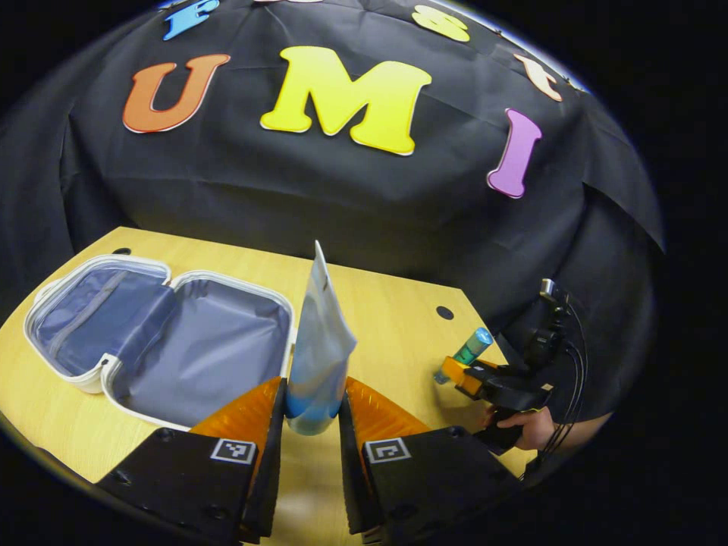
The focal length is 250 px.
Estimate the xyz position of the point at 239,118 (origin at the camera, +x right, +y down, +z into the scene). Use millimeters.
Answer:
(-245, -386, 364)

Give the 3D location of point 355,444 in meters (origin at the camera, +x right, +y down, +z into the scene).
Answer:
(0.001, 0.074, 0.070)

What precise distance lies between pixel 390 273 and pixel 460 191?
0.326 m

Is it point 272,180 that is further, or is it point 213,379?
point 272,180

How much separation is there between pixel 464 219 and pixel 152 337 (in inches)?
28.86

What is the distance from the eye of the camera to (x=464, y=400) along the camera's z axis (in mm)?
371

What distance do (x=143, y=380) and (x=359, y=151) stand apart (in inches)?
23.95

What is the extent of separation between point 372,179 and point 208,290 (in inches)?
17.11

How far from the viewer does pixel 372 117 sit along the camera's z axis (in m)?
0.421

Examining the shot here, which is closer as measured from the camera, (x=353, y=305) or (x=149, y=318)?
(x=149, y=318)

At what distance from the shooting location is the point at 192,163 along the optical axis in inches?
15.67

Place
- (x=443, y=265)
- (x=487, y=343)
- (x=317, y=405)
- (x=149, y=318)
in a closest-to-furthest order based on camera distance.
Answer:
1. (x=317, y=405)
2. (x=149, y=318)
3. (x=487, y=343)
4. (x=443, y=265)

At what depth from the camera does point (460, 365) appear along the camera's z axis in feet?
1.018

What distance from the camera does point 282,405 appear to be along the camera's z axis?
10.1cm

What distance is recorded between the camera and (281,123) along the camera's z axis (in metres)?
0.396

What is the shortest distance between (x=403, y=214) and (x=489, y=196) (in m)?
0.269

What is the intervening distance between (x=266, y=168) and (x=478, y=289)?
766 mm

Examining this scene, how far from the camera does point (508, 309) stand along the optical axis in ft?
2.845

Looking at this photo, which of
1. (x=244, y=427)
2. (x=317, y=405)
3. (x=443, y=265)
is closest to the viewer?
(x=244, y=427)

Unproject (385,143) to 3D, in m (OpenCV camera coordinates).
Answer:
(0.062, -0.323, 0.463)

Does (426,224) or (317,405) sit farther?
(426,224)

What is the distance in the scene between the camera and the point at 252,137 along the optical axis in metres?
0.402

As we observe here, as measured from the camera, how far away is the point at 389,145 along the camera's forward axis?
46.7cm
